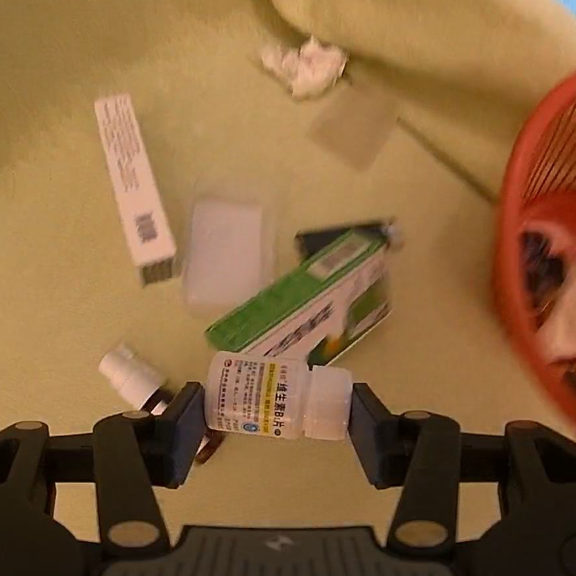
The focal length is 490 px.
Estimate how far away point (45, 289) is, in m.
0.29
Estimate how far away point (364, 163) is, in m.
0.39
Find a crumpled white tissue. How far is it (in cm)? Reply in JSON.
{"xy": [308, 64], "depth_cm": 38.4}
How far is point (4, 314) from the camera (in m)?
0.28
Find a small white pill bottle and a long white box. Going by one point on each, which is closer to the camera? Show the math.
Small white pill bottle: at (278, 405), depth: about 13.6 cm
Long white box: at (135, 186), depth: about 29.3 cm
Comparison: 13.6 < 29.3
Closer to the camera: small white pill bottle
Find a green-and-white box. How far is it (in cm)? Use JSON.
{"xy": [305, 308], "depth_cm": 28.7}
